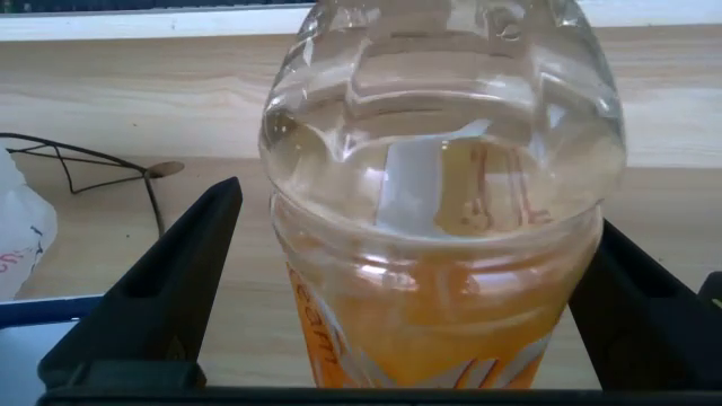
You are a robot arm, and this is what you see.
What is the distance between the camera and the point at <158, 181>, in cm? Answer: Approximately 43.3 centimetres
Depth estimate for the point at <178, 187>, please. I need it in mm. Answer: Approximately 421 millimetres
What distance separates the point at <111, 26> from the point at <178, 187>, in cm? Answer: Approximately 18.8 centimetres
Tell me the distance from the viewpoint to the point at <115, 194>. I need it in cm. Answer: Approximately 40.8 centimetres
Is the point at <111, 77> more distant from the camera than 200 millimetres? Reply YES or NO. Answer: YES
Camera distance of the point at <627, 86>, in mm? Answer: Approximately 380 millimetres
